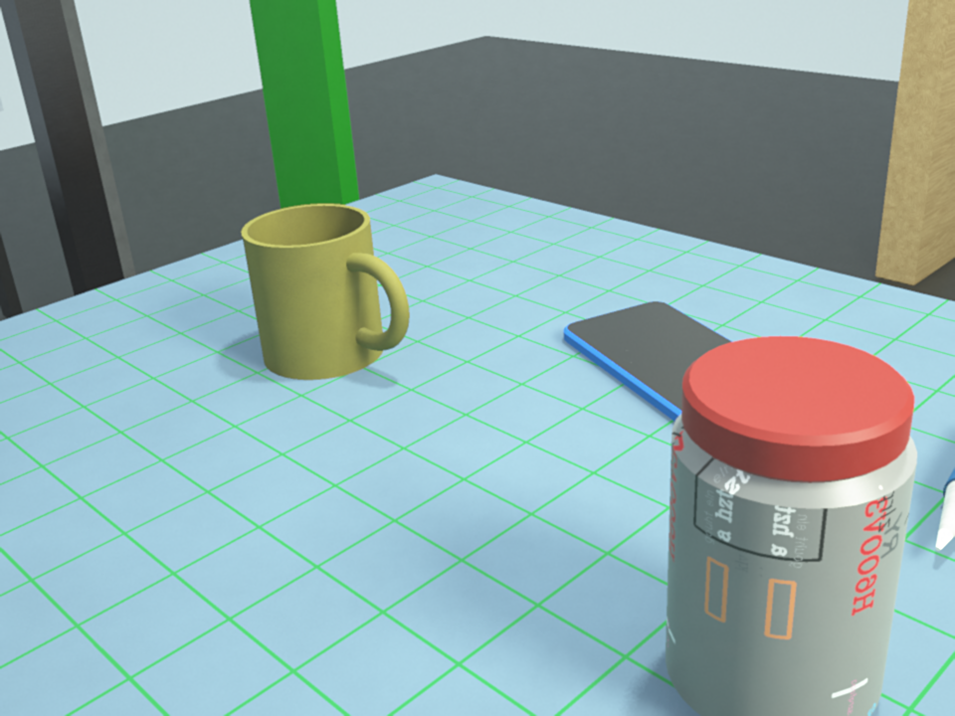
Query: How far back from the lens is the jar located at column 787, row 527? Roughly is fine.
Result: That's 28 cm.
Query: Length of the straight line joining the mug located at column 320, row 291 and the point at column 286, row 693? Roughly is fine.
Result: My estimate is 24 cm.
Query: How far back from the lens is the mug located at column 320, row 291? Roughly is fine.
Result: Depth: 54 cm.
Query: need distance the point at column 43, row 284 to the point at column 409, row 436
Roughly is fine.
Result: That's roughly 305 cm.
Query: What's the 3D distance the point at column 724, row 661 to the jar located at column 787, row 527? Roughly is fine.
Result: 6 cm
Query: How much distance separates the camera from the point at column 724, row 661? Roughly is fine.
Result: The depth is 31 cm.
